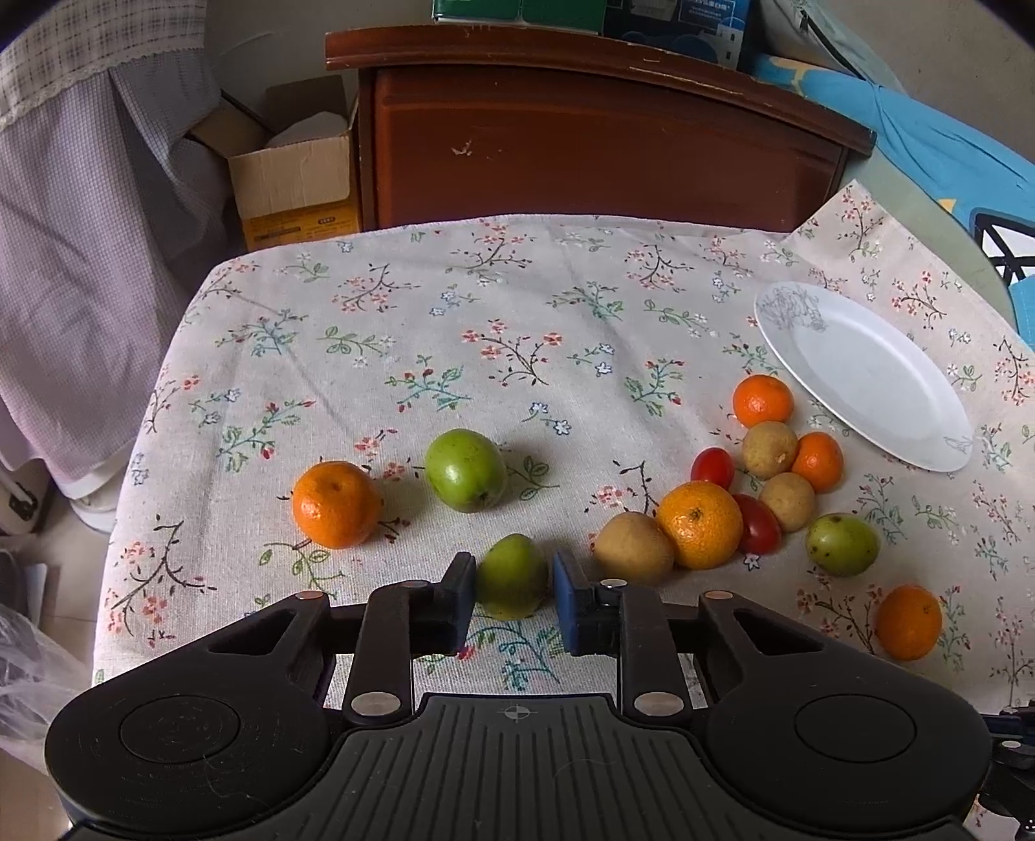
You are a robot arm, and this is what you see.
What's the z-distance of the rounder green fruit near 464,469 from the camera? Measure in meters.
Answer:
Approx. 0.176 m.
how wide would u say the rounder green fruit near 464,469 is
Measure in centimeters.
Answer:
Approx. 2.9 cm.
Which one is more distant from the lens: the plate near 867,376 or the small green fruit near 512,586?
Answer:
The plate.
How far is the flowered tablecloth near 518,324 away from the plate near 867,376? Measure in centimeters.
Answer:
Approx. 25.9 cm.
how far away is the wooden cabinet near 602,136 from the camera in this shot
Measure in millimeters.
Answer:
Approx. 315 mm.
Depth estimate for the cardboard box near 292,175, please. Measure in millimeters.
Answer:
Approx. 383 mm.
